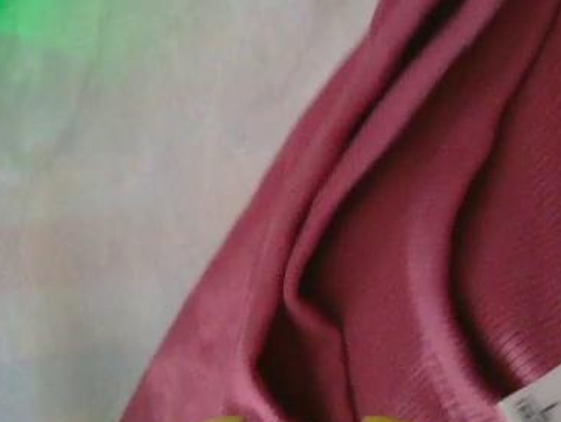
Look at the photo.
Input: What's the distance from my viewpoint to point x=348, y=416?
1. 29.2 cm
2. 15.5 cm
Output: 2. 15.5 cm
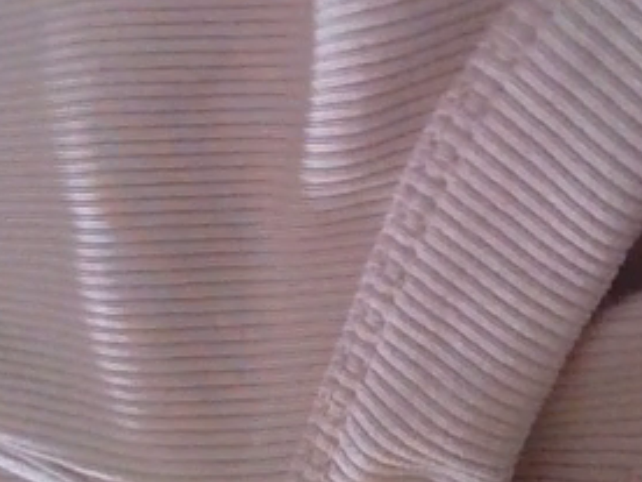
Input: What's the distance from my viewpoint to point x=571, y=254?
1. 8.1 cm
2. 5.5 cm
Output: 1. 8.1 cm
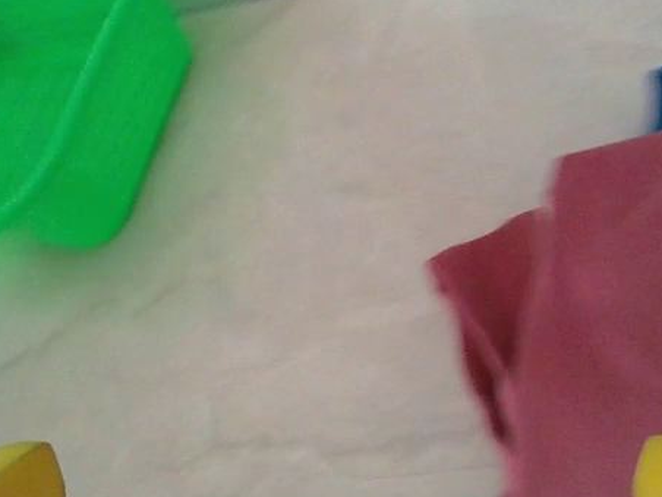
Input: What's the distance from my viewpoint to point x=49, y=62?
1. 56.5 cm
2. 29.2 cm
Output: 1. 56.5 cm
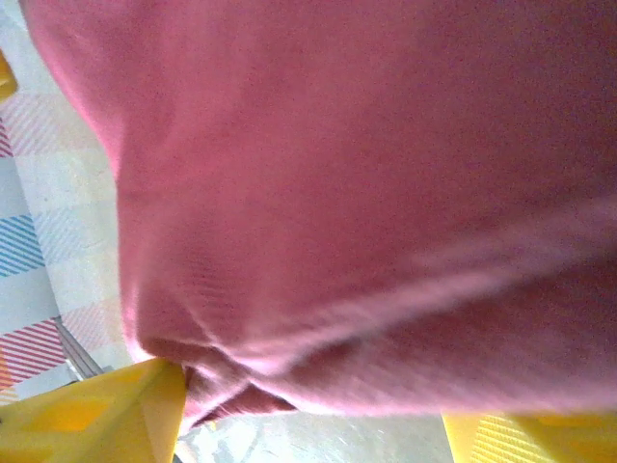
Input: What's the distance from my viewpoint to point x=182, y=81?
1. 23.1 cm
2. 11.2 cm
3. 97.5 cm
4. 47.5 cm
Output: 2. 11.2 cm
